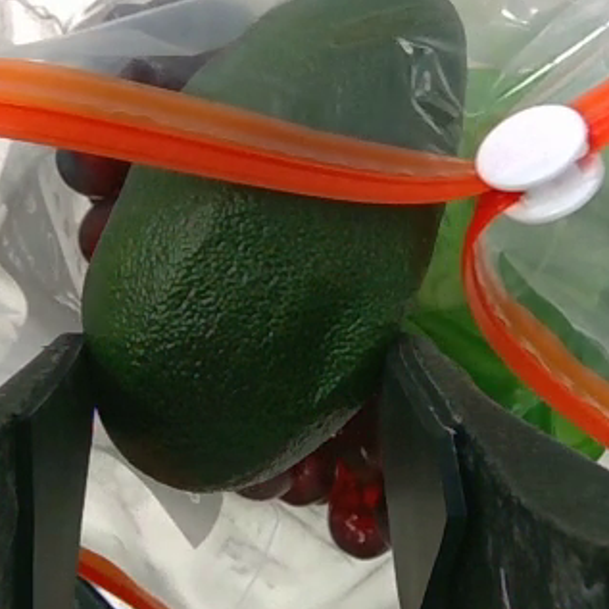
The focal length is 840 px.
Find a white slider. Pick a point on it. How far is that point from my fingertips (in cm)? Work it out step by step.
Where the fingertips would meet: pixel (242, 350), depth ≈ 14.9 cm
White slider: pixel (540, 156), depth ≈ 12.0 cm
Forward = object depth - fingertip depth = 12.0 - 14.9 = -2.9 cm
Right of the fingertips ≈ 4.4 cm
Down from the fingertips ≈ -3.1 cm
Straight-line distance = sqrt(forward^2 + right^2 + down^2) = sqrt((-2.9)^2 + 4.4^2 + (-3.1)^2) = 6.1 cm
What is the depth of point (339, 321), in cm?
12.5
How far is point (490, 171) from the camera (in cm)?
12.4
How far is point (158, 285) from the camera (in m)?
0.122
